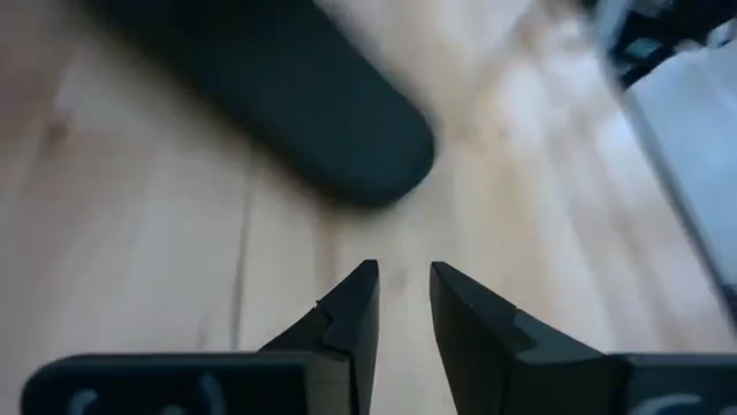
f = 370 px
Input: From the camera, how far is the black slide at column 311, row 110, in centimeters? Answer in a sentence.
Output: The depth of the black slide at column 311, row 110 is 19.5 centimeters.
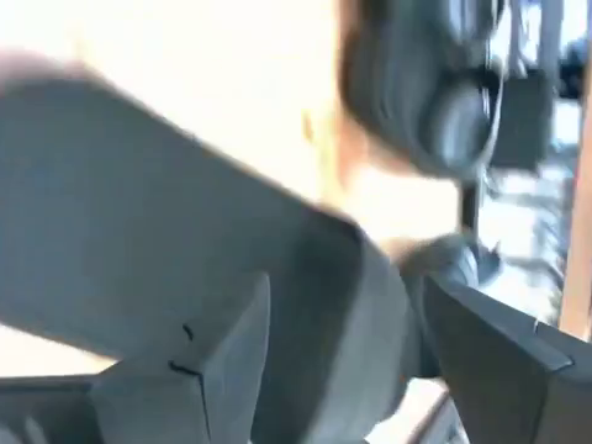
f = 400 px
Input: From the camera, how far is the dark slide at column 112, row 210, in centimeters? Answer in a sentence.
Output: The depth of the dark slide at column 112, row 210 is 14.9 centimeters.
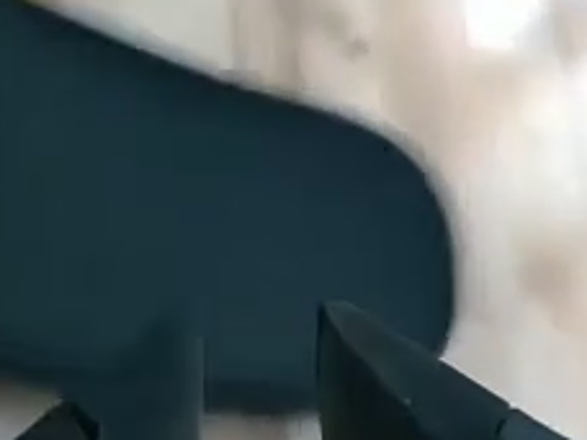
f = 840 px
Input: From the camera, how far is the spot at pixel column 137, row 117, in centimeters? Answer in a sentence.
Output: The depth of the spot at pixel column 137, row 117 is 19.6 centimeters.
